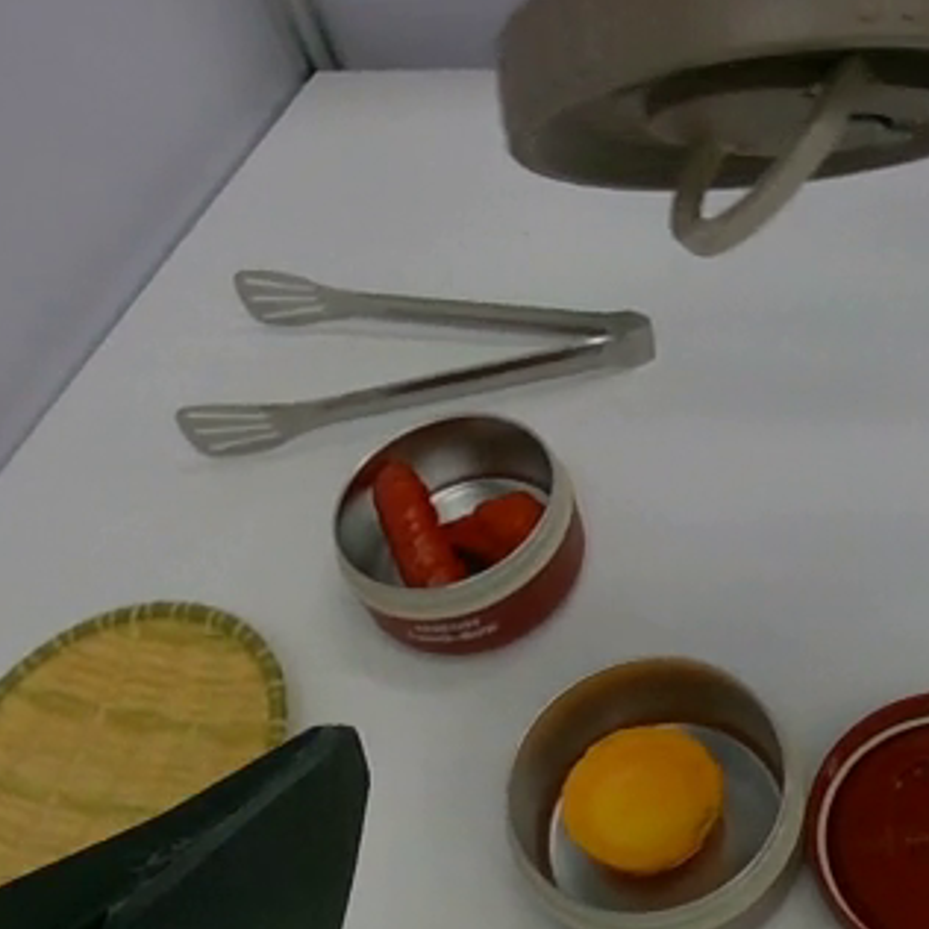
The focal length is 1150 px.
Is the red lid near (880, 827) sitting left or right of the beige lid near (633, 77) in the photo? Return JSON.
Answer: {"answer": "right"}
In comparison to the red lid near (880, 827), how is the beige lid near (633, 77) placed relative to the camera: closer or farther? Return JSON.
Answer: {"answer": "closer"}
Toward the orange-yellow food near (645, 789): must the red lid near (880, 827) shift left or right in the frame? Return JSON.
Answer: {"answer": "left"}
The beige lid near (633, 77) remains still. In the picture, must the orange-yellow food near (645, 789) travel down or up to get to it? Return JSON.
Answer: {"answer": "up"}
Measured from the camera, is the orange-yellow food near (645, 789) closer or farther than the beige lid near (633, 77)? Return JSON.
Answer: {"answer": "farther"}
